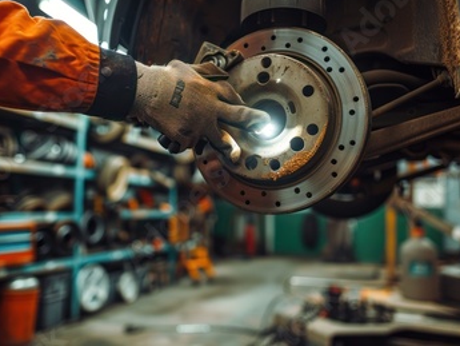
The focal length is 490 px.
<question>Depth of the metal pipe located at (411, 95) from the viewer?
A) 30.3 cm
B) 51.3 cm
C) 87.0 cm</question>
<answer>C</answer>
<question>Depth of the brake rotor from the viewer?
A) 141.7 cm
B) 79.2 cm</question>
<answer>B</answer>
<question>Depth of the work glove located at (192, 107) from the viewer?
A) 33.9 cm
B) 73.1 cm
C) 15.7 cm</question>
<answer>B</answer>
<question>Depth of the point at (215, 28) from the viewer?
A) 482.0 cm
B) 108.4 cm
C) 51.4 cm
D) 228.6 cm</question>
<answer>B</answer>
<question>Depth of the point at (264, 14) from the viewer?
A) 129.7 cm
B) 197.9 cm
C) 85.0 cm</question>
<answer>C</answer>
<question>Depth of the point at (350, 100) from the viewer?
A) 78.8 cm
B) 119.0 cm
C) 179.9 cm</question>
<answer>A</answer>
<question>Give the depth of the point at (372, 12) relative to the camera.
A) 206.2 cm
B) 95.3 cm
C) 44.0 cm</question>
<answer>B</answer>
